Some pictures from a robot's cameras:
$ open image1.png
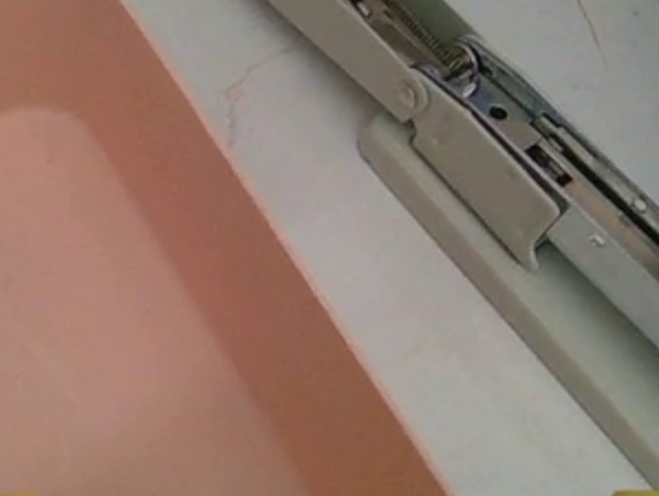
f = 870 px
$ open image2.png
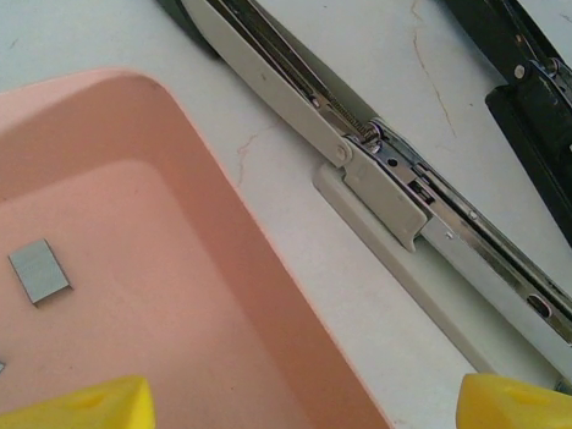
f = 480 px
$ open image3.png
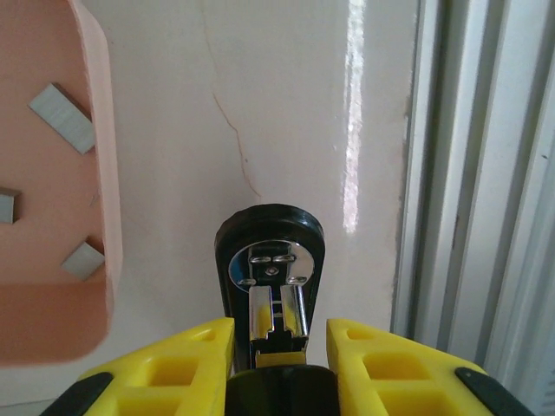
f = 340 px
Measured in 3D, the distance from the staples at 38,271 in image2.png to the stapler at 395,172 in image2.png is 0.128 m.
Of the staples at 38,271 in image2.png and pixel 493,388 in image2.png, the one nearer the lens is pixel 493,388 in image2.png.
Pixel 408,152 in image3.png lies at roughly 0.162 m from the camera.
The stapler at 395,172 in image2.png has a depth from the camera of 0.177 m.
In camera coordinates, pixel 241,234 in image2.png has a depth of 0.147 m.
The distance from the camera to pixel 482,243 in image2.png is 0.164 m.
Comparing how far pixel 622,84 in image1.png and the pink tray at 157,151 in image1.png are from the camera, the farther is pixel 622,84 in image1.png.
